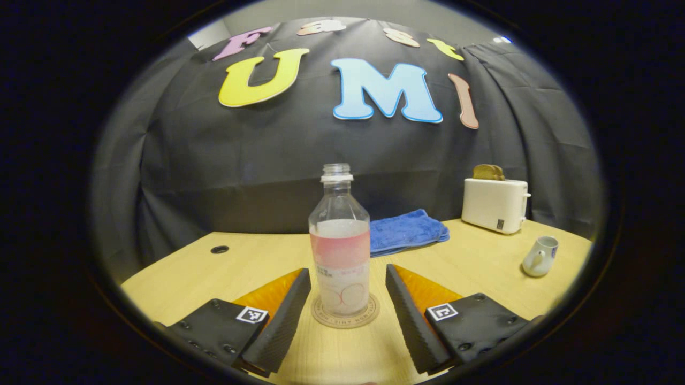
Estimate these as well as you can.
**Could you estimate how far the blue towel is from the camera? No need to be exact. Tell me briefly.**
The blue towel has a depth from the camera of 425 mm.

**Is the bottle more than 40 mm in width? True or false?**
True.

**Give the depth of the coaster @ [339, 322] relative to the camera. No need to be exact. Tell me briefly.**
Along the camera's viewing axis, the coaster @ [339, 322] is 167 mm out.

